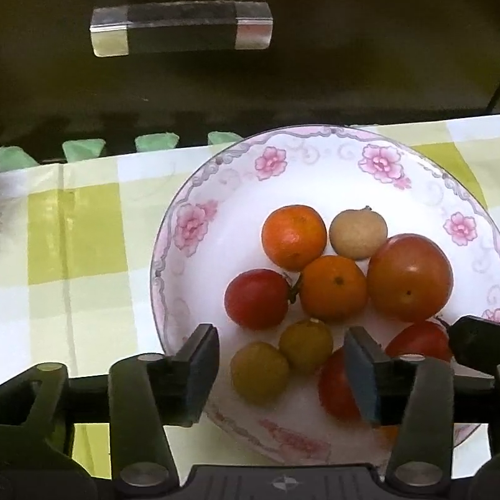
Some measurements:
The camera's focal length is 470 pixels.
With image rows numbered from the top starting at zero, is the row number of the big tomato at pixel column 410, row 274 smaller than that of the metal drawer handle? no
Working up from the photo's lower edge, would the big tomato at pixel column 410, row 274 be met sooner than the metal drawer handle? yes
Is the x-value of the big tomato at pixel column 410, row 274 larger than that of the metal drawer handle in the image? yes
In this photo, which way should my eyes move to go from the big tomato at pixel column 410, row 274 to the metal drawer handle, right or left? left
